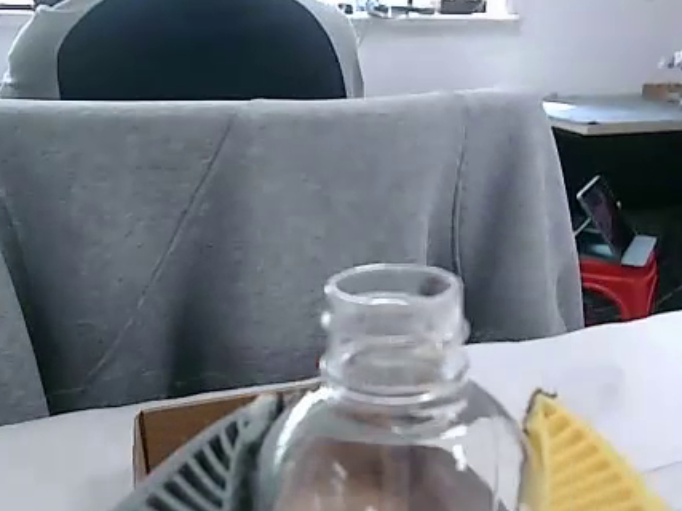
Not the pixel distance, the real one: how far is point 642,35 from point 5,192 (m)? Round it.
about 2.62m
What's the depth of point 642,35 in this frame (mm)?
about 2635mm
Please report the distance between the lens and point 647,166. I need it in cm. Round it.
about 221cm
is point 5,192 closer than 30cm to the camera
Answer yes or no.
no
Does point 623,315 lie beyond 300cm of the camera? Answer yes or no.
no
